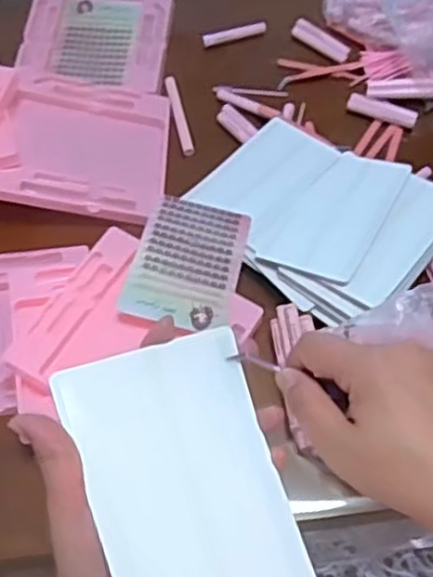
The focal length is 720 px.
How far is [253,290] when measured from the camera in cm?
78.5

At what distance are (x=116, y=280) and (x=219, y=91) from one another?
337 mm

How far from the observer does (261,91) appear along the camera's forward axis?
37.34 inches

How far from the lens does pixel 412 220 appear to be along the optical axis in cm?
78.6

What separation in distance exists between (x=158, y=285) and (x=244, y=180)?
0.19m

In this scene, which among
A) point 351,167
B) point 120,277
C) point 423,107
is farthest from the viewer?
point 423,107

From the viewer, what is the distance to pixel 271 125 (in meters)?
0.91

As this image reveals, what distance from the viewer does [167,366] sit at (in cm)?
40.4

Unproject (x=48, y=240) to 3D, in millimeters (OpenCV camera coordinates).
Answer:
(-201, -57, 876)

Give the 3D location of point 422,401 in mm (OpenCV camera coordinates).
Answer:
(105, 58, 363)

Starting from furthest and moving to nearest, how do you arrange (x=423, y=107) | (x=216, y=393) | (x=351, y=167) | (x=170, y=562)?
(x=423, y=107)
(x=351, y=167)
(x=216, y=393)
(x=170, y=562)

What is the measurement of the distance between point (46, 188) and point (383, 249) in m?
0.38

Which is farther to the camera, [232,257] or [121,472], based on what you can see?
[232,257]

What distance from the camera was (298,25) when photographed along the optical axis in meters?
1.02

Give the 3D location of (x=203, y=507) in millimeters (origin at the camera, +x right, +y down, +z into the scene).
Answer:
(-7, 120, 385)

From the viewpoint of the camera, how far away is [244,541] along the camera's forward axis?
0.38 metres

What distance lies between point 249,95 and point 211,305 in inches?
13.46

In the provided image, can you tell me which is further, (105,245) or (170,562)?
(105,245)

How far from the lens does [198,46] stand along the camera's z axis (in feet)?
3.29

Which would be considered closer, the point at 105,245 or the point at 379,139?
the point at 105,245

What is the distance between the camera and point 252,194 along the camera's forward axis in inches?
33.28

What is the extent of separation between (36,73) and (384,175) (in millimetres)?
457
